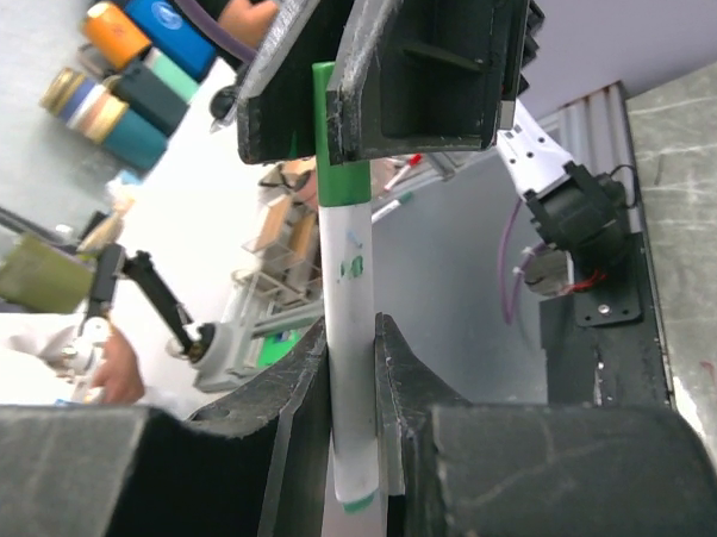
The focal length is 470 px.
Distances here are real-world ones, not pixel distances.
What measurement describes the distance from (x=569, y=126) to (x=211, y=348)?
80.6 cm

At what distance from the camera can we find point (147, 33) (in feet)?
8.741

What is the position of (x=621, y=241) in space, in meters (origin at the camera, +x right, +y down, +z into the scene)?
(0.298, -0.031, 0.519)

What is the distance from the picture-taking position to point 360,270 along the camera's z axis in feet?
0.361

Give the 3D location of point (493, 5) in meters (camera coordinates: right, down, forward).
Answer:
(0.038, -0.074, 0.129)

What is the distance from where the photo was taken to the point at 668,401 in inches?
17.12

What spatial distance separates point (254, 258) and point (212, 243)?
0.303 metres

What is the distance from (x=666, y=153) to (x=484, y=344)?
33.3 cm

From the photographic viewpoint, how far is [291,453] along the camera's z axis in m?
0.067

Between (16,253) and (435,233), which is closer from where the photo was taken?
(435,233)

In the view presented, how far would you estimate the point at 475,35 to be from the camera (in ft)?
0.432

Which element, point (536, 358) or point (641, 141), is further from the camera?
point (641, 141)

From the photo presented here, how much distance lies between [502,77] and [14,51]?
3071mm

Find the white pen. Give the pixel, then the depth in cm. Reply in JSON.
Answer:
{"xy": [343, 254], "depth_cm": 10.7}

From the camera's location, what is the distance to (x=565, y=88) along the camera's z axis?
27.70 inches

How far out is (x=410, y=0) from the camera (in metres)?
0.118

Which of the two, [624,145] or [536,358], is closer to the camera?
[536,358]

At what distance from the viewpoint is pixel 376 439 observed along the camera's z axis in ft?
0.412
